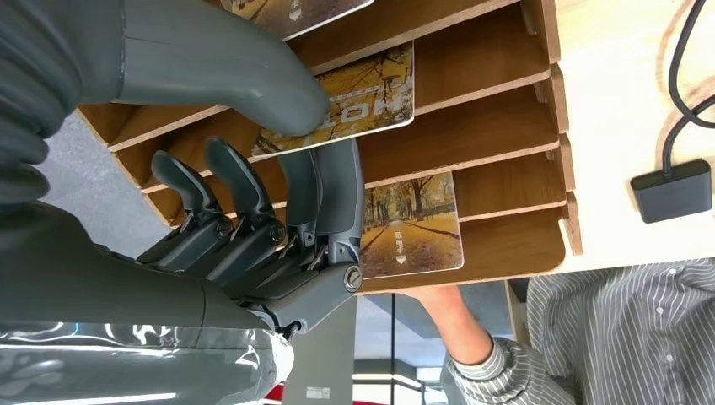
Question: How much distance separates the camera from the spot at (674,145)? No need to be exact. Tell me briefly.
Answer: Looks like 29 cm.

